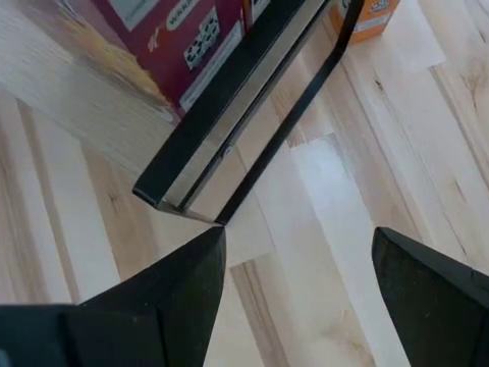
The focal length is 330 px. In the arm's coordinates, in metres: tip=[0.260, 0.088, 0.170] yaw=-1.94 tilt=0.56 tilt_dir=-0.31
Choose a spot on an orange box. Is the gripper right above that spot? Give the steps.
Orange box: pixel (372, 23)
Where the gripper would land: (291, 248)
Error right in the image: about 0.074 m
Error up in the image: about 0.199 m
Image right, in the arm's axes = (cos(yaw), sin(yaw)) = (cos(-1.94), sin(-1.94)) = (-0.361, -0.933)
Image up, in the arm's axes = (-sin(yaw), cos(yaw)) = (0.933, -0.361)
Move = error right * image right + error up * image up = 0.074 * (-0.361, -0.933) + 0.199 * (0.933, -0.361) = (0.159, -0.141) m
Goal = tip + move = (0.260, 0.088) + (0.159, -0.141) = (0.419, -0.053) m
Distance to move = sqrt(0.159^2 + (-0.141)^2) = 0.213 m
Lined up (within 0.02 m)? 0.213 >= 0.02, so no
